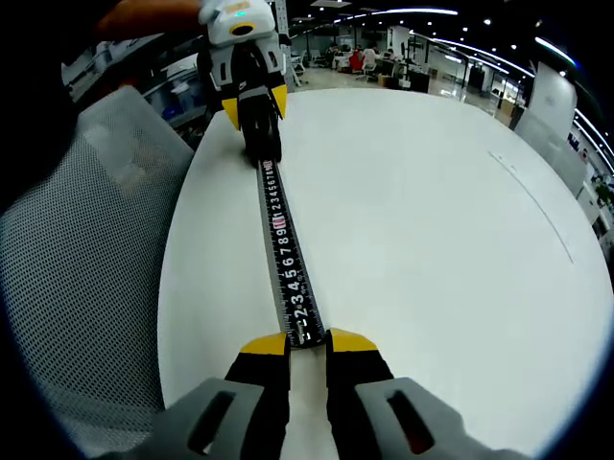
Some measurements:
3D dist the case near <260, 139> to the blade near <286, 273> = 16.7 centimetres
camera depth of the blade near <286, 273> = 14.1 centimetres
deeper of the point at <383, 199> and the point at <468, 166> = The point at <468, 166>
